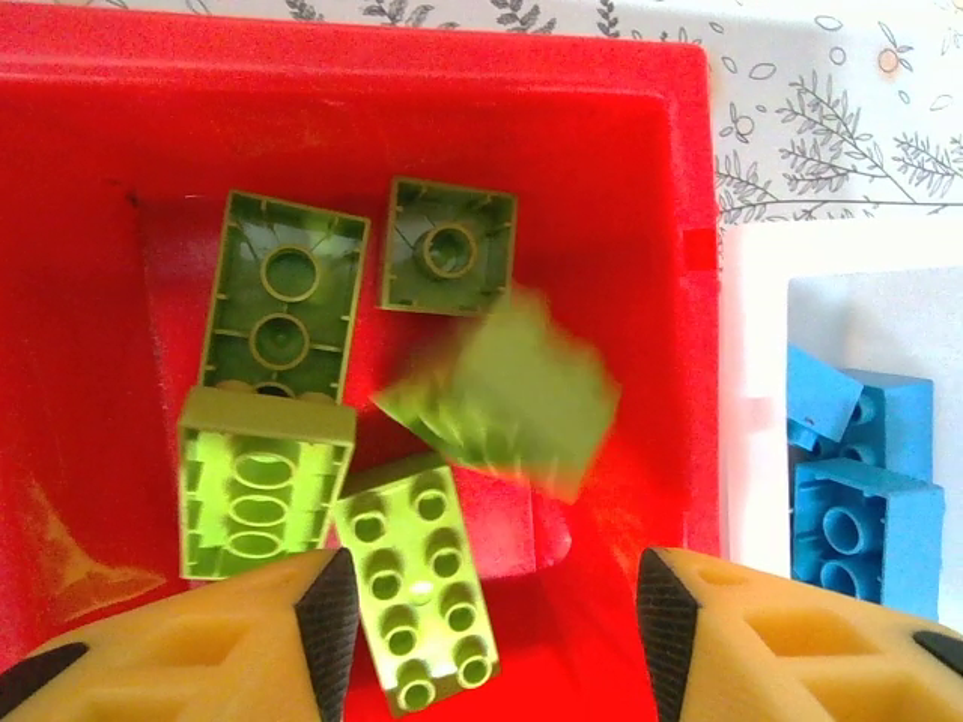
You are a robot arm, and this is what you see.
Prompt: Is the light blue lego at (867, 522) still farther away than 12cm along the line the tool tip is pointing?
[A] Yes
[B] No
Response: B

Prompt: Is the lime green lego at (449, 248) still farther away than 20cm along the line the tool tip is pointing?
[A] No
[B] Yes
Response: A

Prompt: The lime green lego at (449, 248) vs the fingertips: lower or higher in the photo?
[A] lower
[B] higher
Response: B

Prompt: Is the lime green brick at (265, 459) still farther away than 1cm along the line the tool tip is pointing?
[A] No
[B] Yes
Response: B

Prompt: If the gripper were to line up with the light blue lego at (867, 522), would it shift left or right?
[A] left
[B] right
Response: B

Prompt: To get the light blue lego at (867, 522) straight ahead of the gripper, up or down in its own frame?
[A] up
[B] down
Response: B

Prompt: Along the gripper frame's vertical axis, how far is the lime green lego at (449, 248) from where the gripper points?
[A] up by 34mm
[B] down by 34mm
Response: A

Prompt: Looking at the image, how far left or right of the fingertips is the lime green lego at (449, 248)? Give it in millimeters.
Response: Left by 11mm

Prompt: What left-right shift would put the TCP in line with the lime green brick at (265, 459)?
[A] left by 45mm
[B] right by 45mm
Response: A

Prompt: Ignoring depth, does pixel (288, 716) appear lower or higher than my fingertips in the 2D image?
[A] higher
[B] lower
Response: B

